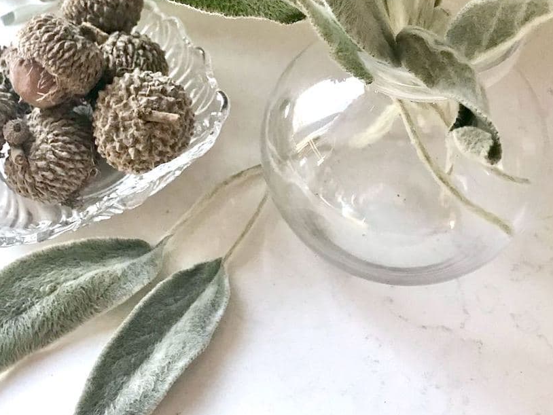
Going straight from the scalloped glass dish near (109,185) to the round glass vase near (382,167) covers 10.6 centimeters.
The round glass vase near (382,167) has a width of 10.1 centimeters.
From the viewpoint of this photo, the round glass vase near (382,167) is 45.9 centimeters away.
